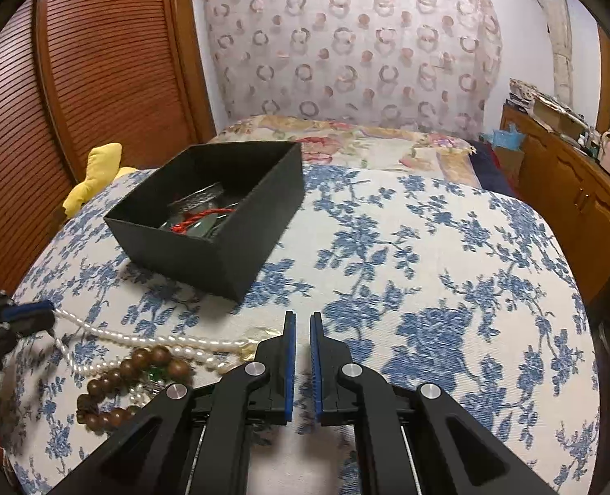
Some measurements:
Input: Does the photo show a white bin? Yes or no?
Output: No.
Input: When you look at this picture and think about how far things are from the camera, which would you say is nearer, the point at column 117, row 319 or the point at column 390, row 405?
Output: The point at column 390, row 405.
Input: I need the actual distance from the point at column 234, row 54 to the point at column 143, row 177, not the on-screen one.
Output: Approximately 198.7cm.
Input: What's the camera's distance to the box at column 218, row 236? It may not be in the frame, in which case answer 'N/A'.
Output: Approximately 12.3cm.
